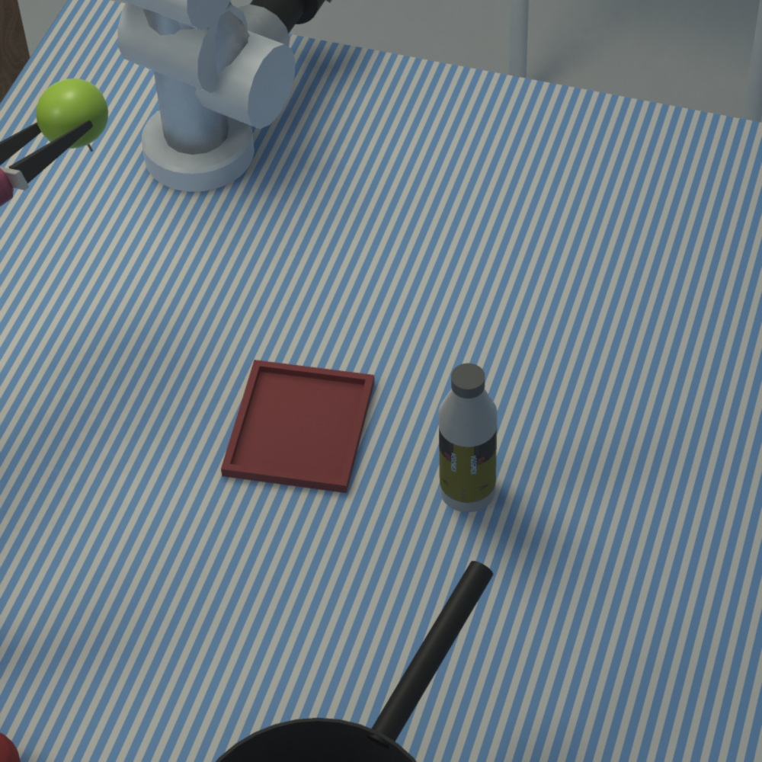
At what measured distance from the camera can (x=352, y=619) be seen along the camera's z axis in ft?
5.76

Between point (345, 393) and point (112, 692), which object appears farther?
point (345, 393)

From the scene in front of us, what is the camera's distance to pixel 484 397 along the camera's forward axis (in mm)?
1733

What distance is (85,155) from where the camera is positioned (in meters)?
2.16

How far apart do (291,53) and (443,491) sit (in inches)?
20.54

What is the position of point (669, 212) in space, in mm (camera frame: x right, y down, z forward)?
(305, -179, 2073)

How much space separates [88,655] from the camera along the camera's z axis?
174.1cm

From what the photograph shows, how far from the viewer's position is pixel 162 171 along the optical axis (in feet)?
6.90

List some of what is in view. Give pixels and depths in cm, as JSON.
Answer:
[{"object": "bottle", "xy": [468, 441], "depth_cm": 174.7}]

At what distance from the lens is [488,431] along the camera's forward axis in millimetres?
1747

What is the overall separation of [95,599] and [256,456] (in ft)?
0.69

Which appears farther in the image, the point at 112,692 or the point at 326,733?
the point at 112,692

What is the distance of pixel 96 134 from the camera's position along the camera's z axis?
1.78m

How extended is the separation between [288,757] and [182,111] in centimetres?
76.0

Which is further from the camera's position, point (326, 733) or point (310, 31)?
point (310, 31)

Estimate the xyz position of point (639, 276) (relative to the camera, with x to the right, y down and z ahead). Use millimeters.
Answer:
(266, -108, 2015)

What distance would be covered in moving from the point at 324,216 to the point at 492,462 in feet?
1.37

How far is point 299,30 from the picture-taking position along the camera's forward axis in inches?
129.59
